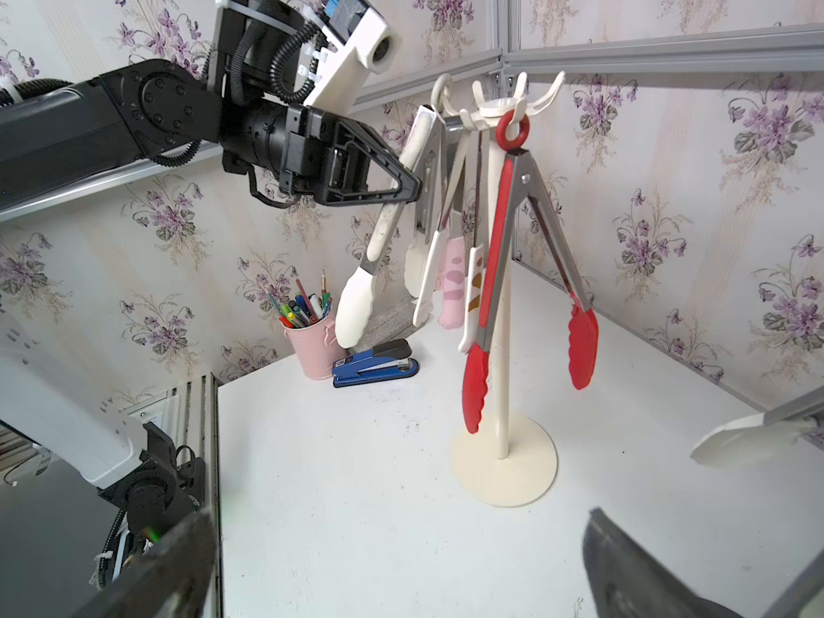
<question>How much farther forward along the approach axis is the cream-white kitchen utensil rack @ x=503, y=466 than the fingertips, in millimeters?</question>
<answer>303 millimeters</answer>
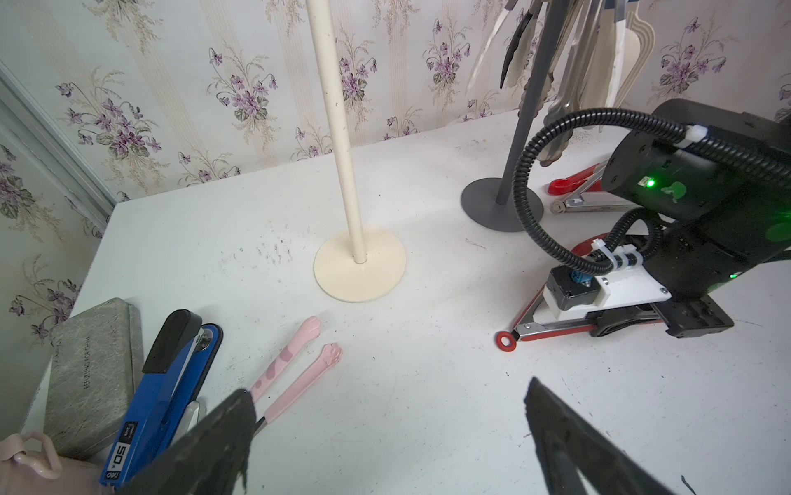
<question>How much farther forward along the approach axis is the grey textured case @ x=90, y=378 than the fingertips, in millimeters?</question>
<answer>136 millimeters</answer>
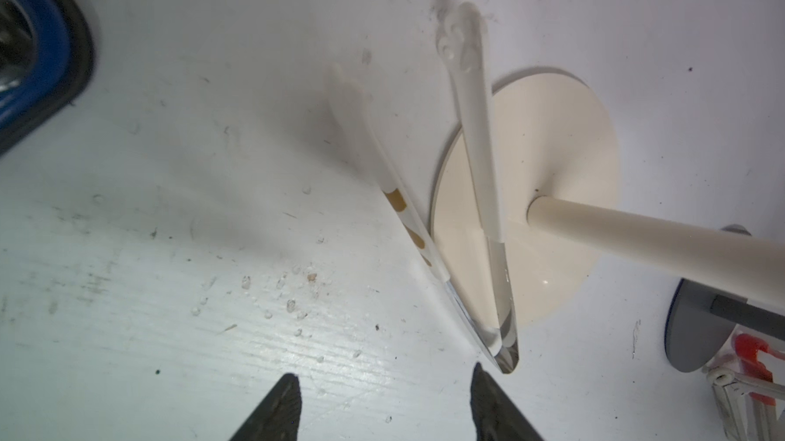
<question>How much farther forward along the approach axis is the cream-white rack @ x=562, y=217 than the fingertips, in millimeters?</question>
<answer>73 millimeters</answer>
